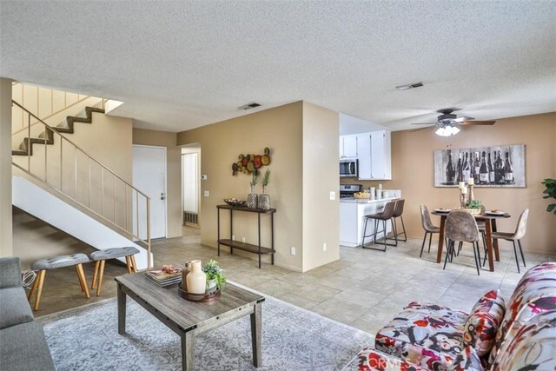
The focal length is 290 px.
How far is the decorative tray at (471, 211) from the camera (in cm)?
456.2
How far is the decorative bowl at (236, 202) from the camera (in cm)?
500.0
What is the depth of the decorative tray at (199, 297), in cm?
200.8
